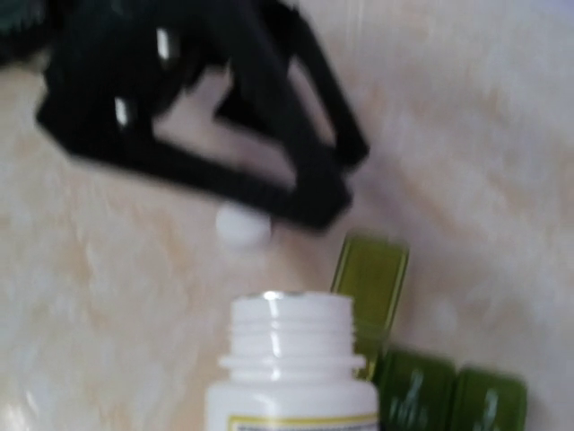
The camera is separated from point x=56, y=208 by 262 mm.
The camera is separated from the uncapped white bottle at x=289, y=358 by 77 mm.
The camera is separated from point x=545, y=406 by 180 mm.
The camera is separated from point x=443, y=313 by 213 mm.
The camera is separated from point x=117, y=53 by 106 mm.
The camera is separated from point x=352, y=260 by 194 mm.
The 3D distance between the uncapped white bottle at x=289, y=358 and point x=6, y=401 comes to 179 mm.
